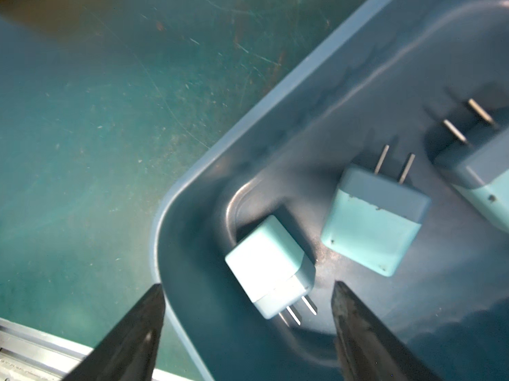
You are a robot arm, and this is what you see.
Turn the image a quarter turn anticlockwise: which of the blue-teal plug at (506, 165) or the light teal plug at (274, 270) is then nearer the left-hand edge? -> the blue-teal plug
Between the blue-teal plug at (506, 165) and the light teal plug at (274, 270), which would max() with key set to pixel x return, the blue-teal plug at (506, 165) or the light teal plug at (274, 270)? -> the blue-teal plug
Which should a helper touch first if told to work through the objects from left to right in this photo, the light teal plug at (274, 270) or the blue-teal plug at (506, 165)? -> the light teal plug
